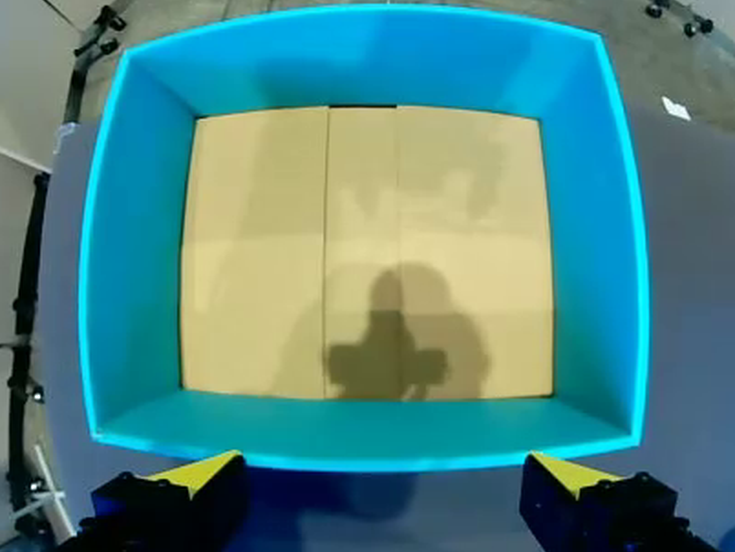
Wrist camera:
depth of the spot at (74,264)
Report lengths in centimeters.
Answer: 36.1 centimetres
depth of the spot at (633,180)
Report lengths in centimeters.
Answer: 20.5 centimetres
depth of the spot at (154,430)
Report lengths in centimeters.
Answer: 22.0 centimetres
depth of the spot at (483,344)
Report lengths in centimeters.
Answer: 33.1 centimetres
